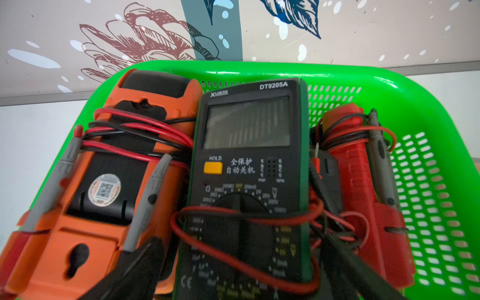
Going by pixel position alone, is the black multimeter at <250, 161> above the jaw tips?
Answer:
yes
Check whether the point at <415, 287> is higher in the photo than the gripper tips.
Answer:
no
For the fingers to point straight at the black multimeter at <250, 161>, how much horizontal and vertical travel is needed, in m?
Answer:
right 0.005 m; up 0.033 m
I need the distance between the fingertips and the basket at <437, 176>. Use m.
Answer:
about 0.196 m
